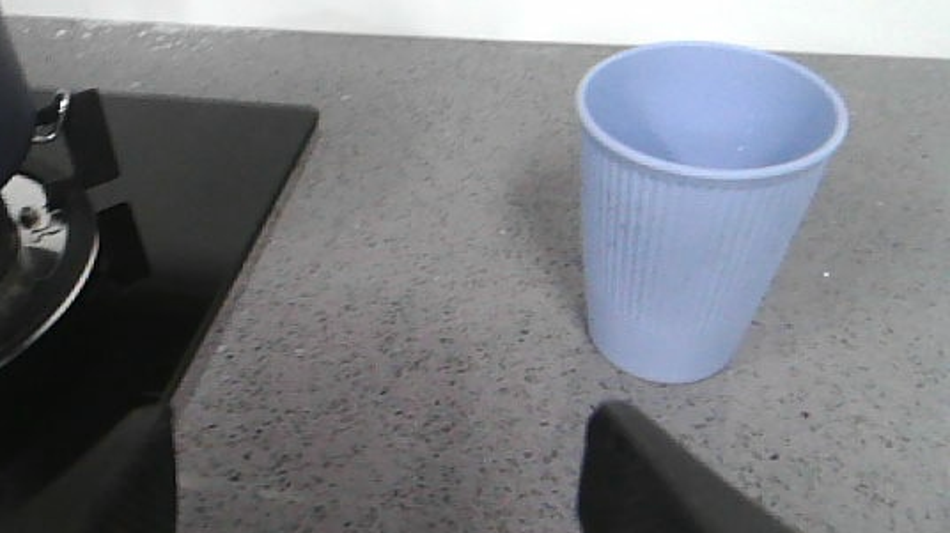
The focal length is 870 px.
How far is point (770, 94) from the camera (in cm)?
30.0
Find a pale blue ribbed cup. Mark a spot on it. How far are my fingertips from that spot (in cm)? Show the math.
Where the fingertips would meet: at (399, 468), depth: about 11.7 cm
Pale blue ribbed cup: at (711, 139), depth: about 31.9 cm
Ahead = object depth - fingertip depth = 31.9 - 11.7 = 20.2 cm
Right of the fingertips: about 11.9 cm
Down from the fingertips: about -6.5 cm
Distance = sqrt(ahead^2 + right^2 + down^2) = sqrt(20.2^2 + 11.9^2 + (-6.5)^2) = 24.3 cm
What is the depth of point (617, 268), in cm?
29.6
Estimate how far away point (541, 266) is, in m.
0.385
